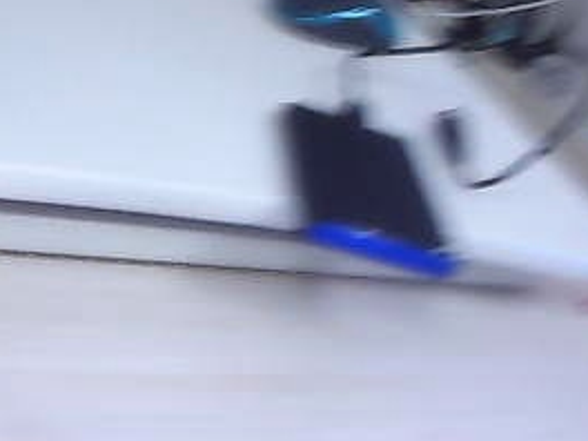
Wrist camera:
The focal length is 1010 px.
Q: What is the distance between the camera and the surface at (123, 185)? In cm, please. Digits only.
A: 45.0
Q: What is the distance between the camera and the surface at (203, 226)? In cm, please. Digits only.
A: 49.3
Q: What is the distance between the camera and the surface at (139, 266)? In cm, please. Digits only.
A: 49.8
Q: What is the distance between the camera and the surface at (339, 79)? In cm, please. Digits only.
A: 64.7
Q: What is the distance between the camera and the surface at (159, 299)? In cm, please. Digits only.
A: 48.4
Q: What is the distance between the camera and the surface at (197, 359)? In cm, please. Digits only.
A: 46.3
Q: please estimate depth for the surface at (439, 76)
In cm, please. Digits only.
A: 73.4
